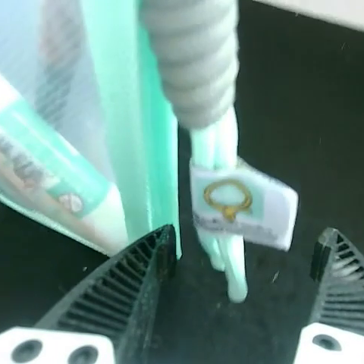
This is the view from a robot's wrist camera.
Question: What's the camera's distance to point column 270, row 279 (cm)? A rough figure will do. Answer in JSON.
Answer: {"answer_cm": 21}

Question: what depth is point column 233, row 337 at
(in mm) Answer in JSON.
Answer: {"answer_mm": 194}

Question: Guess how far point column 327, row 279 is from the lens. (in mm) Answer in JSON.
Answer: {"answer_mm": 98}

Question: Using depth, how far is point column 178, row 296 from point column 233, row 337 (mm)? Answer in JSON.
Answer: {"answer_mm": 38}

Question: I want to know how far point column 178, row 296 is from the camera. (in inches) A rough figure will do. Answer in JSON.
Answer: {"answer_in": 8}

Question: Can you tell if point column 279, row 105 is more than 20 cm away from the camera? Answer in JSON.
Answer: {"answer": true}

